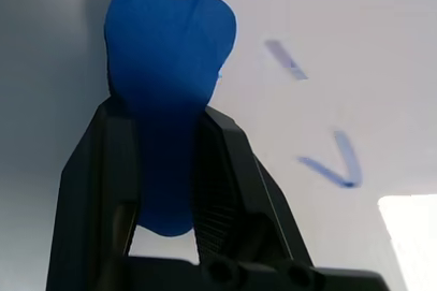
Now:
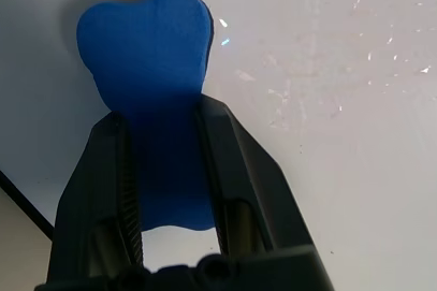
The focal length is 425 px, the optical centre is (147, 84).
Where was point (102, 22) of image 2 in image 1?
moved
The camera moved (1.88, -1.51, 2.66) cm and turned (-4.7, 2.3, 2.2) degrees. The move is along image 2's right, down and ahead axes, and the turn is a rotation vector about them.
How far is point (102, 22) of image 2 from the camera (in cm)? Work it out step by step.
Match in image 1: it moved, so can't triangulate
Depth by eye ~ 13.0 cm
